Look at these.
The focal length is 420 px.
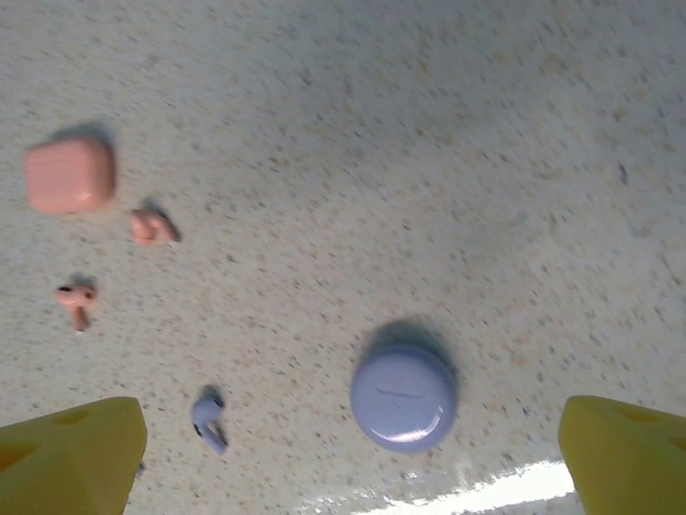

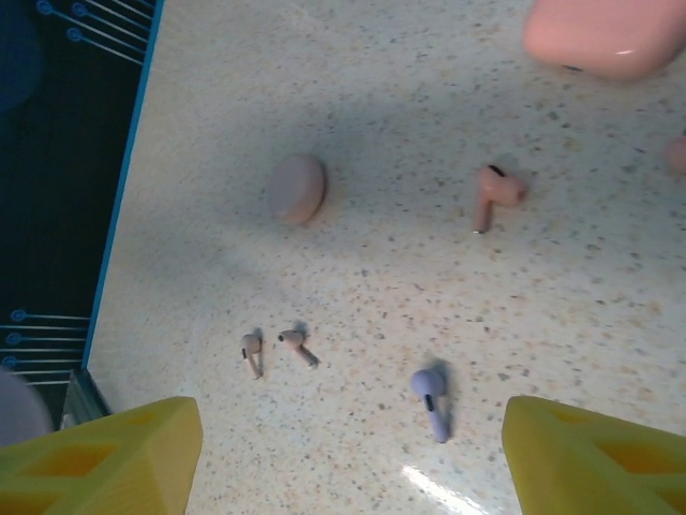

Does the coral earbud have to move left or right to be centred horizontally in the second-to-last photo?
right
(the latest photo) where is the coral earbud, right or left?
right
